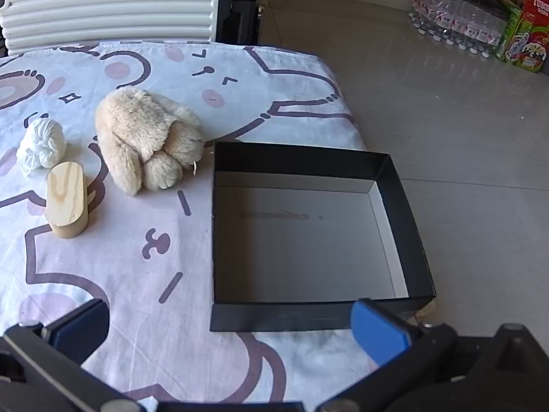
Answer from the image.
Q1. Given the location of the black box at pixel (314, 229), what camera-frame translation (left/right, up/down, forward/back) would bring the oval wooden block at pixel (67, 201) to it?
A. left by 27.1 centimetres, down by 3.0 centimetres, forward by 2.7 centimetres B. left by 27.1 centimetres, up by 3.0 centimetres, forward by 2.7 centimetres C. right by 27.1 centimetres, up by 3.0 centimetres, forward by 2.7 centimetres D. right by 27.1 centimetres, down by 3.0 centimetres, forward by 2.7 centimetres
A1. D. right by 27.1 centimetres, down by 3.0 centimetres, forward by 2.7 centimetres

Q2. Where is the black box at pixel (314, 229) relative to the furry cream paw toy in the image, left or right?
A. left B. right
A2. B. right

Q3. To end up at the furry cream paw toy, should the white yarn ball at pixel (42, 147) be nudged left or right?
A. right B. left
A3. A. right

